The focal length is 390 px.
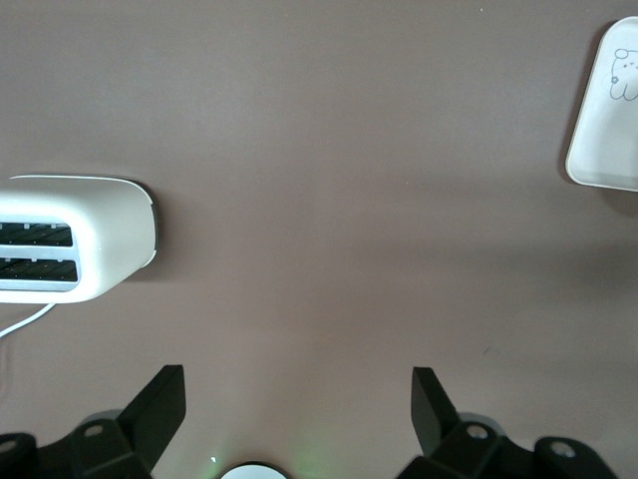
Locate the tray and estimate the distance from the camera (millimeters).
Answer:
(608,130), 547 millimeters

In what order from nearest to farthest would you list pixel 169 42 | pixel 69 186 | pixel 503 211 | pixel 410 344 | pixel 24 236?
1. pixel 24 236
2. pixel 69 186
3. pixel 169 42
4. pixel 503 211
5. pixel 410 344

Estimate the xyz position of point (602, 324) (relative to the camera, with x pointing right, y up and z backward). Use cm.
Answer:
(46.2, -13.3, -63.0)

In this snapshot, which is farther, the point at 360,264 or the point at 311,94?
the point at 360,264

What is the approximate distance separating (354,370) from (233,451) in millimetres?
267

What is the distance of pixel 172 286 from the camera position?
0.605 metres

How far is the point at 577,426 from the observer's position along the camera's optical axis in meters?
0.682

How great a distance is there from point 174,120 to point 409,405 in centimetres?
59.0

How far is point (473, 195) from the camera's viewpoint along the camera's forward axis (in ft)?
1.882

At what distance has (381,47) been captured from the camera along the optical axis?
521 mm

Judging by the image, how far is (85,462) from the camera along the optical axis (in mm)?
93

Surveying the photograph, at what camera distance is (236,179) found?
0.564 metres

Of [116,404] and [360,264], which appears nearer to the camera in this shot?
[360,264]

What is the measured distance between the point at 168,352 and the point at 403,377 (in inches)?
15.45

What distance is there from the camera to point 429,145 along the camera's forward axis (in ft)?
1.820

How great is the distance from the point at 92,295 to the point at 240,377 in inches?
11.45

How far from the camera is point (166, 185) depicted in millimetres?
565

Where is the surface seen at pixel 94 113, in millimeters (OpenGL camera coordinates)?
(-320, 183, -537)
